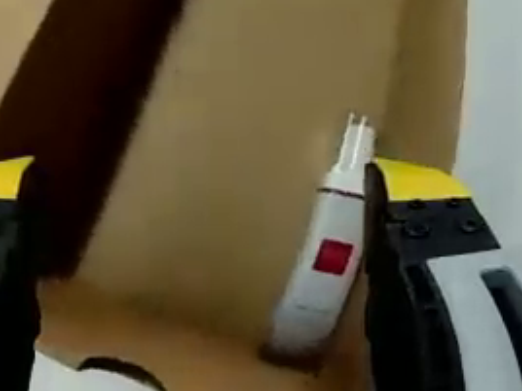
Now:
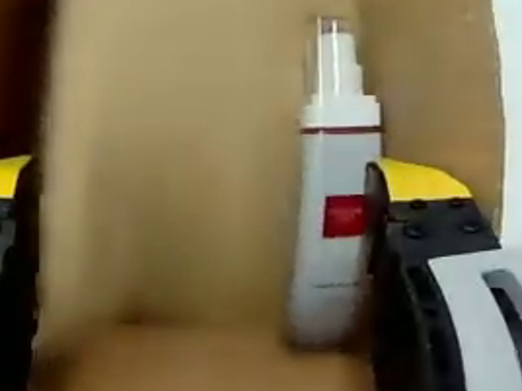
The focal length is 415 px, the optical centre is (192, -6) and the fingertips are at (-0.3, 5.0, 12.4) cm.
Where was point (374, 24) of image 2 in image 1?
[393, 125]
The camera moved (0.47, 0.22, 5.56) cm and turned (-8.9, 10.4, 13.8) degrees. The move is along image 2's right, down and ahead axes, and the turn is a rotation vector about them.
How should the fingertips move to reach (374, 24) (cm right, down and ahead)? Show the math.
In image 1: (393, 125)
Lens distortion: too large to triangulate
Depth by eye ~ 14.7 cm
Right of the camera ~ 6.9 cm
Down from the camera ~ 1.1 cm
From the fingertips = (right, down, depth) - fingertips = (6.9, 1.1, 14.7) - (-0.3, 5.0, 12.4) = (7.2, -3.9, 2.3) cm
Would closing now pinch that exact spot? no
